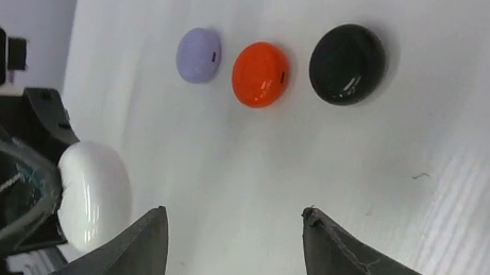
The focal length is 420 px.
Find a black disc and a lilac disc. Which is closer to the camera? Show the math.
Black disc: at (347, 65), depth ≈ 24.4 cm
Lilac disc: at (199, 54), depth ≈ 35.7 cm
Depths: 24.4 < 35.7
Answer: black disc
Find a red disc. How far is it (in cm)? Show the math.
Position in the image: (260, 72)
Edge pixels: (260, 41), (260, 107)
Apparent size = 107 − 41 = 66 px
Actual size ≈ 4.8 cm
Depth = focal length × actual size / apparent size = 420 × 4.8 / 66 = 30.5 cm
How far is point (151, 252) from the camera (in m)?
0.116
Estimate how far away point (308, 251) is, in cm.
13.6
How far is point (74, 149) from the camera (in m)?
0.171
